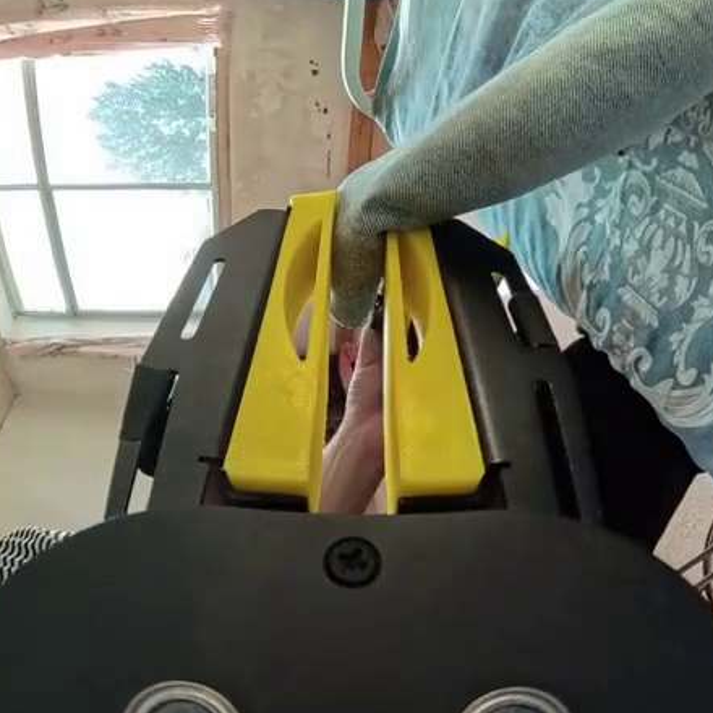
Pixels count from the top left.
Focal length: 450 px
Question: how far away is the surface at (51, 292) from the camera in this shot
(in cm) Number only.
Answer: 412.2

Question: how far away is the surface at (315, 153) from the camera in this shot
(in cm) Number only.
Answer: 338.1

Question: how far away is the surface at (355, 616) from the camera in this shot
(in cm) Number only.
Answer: 5.1

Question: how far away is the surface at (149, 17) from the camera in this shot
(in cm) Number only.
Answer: 235.9

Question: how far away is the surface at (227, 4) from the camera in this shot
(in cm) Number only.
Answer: 241.7

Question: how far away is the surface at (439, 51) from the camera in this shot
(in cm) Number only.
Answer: 60.5

